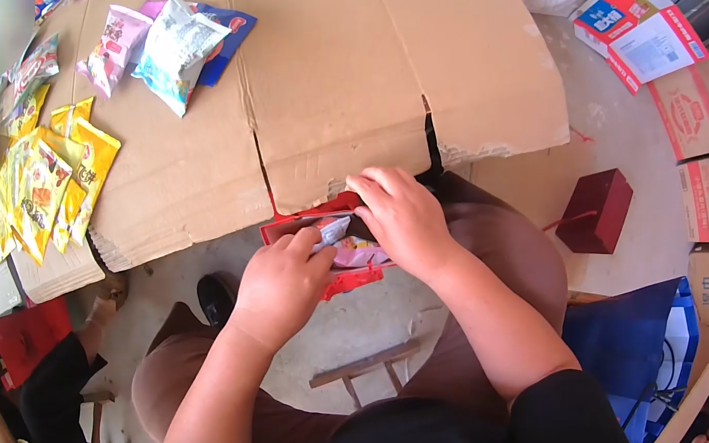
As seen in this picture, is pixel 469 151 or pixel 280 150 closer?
pixel 280 150

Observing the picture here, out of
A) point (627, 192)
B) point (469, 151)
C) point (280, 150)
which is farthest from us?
point (627, 192)

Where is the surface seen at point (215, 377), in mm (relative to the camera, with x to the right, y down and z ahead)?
(-148, 161, 281)

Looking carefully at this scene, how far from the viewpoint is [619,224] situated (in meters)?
0.73

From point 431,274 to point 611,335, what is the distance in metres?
0.39

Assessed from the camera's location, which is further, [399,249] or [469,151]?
[469,151]

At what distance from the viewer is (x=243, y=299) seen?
32.4cm

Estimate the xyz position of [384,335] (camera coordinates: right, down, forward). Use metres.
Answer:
(0.080, 0.316, 0.838)

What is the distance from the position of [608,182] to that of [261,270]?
102.2 centimetres

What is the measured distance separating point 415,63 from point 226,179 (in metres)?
0.29

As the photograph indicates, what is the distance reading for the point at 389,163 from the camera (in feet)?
1.40

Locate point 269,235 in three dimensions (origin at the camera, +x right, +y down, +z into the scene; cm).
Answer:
(-12.3, 2.1, 45.1)

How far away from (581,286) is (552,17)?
1.16m

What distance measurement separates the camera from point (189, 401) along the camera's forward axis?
0.911ft

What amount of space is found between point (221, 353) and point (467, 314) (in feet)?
0.90

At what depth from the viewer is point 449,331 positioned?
471 mm

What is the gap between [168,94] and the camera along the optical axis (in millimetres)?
321

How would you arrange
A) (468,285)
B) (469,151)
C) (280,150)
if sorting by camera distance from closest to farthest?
(468,285) < (280,150) < (469,151)

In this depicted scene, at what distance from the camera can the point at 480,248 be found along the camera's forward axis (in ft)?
1.35

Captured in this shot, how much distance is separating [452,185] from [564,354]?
16.31 inches

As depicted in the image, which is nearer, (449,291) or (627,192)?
(449,291)

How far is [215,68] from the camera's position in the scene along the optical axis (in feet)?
1.13

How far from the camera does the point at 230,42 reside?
346 mm
